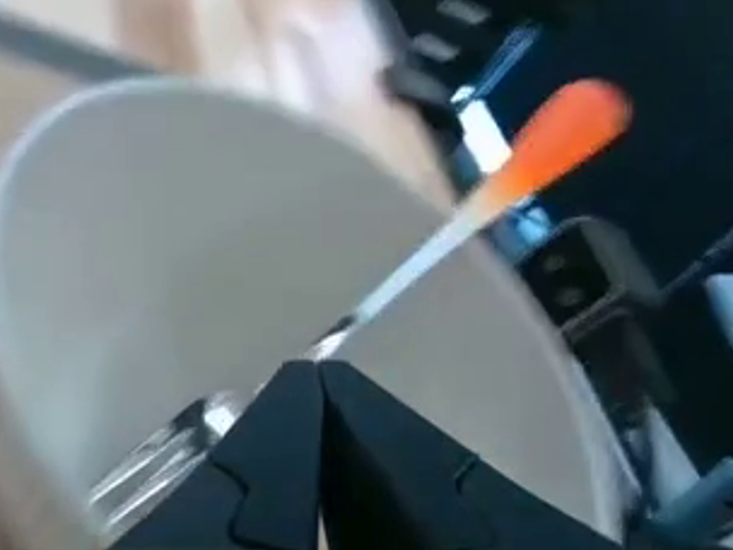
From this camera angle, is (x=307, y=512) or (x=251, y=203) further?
(x=251, y=203)

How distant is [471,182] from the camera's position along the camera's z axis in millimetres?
447

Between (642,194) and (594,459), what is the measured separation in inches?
88.74

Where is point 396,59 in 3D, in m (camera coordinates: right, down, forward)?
(0.017, -0.135, 0.495)

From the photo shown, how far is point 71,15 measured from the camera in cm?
32.0

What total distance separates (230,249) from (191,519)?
0.167 meters

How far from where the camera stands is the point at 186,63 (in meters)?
0.350

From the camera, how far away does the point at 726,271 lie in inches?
82.58

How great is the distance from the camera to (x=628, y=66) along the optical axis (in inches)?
95.03

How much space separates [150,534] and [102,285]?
15.8 centimetres

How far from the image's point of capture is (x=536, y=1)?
29.91 inches

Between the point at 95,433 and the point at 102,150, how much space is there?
3.01 inches

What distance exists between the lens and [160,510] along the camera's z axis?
0.064 meters

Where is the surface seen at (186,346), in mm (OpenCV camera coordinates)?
(-55, 22, 235)

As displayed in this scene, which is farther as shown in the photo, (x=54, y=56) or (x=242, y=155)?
(x=54, y=56)

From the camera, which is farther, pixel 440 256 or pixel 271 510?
pixel 440 256

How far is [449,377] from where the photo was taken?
0.713ft
